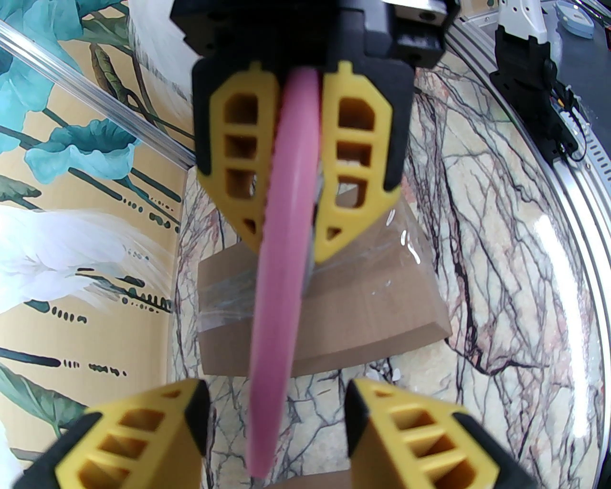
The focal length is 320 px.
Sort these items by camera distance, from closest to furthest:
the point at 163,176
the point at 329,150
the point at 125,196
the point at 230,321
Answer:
the point at 329,150
the point at 230,321
the point at 125,196
the point at 163,176

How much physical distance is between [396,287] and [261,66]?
186 mm

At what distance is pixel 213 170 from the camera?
9.6cm

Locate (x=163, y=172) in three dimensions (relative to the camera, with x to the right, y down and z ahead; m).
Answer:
(-0.294, -0.161, 0.775)

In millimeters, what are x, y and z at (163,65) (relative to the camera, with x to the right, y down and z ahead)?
(-251, -375, 597)

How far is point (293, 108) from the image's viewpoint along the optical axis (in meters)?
0.080

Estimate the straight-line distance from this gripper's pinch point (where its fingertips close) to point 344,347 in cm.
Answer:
15.2

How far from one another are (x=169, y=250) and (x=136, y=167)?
21.9cm

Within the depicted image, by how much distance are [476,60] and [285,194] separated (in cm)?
58.4

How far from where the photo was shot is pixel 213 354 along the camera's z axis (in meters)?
0.296

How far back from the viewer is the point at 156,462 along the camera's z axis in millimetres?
47

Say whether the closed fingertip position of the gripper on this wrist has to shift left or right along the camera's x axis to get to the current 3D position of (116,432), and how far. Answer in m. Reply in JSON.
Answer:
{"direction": "left", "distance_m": 0.032}

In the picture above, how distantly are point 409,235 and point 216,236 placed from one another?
46.2cm

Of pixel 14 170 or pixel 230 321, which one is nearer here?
pixel 230 321

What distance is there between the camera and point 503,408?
0.771 feet

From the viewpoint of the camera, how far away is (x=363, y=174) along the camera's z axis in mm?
87

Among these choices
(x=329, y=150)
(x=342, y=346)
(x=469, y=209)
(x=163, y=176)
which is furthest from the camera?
(x=163, y=176)

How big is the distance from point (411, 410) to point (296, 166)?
7.1 centimetres

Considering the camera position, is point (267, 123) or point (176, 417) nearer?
point (176, 417)

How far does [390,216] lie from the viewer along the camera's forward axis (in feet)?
0.771

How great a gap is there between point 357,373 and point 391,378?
1.82 inches

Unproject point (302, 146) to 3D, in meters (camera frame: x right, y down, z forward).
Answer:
(0.006, -0.022, 0.078)

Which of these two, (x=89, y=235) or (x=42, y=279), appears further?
(x=89, y=235)

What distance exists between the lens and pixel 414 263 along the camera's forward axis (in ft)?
0.713

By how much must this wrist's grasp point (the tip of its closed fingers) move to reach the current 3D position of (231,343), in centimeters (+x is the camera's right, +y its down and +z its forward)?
(-3.8, 5.6, 19.5)

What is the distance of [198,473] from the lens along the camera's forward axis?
0.072 metres

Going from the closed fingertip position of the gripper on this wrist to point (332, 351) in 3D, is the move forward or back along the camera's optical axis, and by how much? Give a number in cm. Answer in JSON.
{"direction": "forward", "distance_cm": 14.0}
